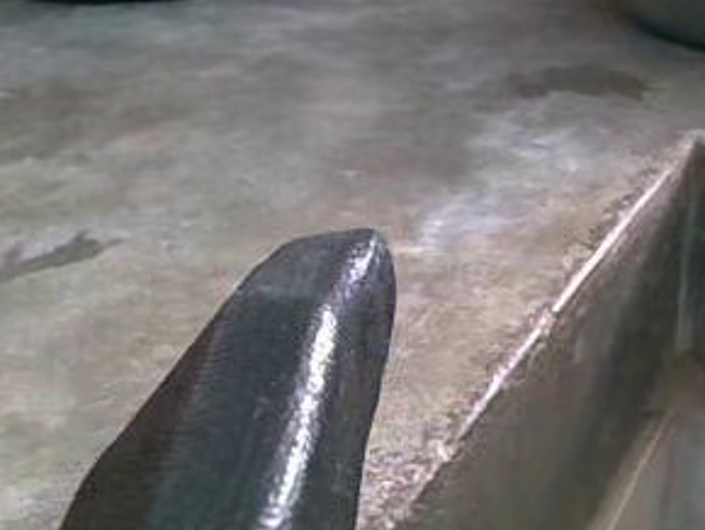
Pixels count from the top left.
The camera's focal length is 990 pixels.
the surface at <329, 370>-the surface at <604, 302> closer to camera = surface at <329, 370>
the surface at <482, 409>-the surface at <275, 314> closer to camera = surface at <275, 314>
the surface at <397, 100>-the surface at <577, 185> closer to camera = surface at <577, 185>
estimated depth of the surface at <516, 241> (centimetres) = 22.2
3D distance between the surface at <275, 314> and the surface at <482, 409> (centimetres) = 10.1
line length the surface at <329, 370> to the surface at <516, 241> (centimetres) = 15.4
